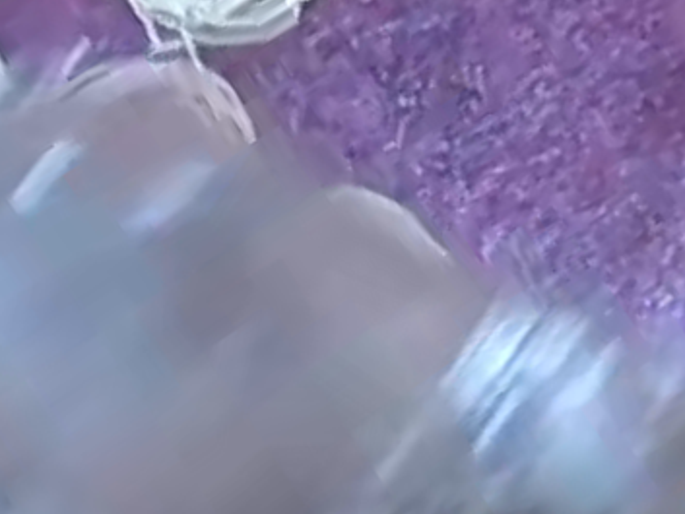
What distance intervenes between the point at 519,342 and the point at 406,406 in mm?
20

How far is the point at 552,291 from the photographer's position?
427 millimetres

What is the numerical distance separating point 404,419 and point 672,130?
26.1 centimetres

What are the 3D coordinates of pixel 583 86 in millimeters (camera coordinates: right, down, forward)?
(78, -55, 447)

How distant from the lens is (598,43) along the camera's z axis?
45.1 centimetres

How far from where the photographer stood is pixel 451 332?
0.203 meters

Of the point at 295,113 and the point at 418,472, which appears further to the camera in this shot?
the point at 295,113

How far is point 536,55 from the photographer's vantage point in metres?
0.455

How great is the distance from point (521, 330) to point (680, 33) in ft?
0.861

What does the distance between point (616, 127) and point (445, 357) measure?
0.255 m

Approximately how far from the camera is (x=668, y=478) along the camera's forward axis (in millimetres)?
206

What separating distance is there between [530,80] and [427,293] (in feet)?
0.856

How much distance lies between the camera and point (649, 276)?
422 mm

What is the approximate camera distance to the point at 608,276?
42.5 centimetres

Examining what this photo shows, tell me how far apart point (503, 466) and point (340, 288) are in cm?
3.4

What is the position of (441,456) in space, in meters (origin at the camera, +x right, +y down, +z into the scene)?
(0.014, 0.028, 0.199)

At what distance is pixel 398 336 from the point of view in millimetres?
201

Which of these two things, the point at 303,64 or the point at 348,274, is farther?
the point at 303,64

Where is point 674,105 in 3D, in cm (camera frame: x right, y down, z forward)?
(10.6, -4.8, 43.5)

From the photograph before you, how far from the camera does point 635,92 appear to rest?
44.1cm
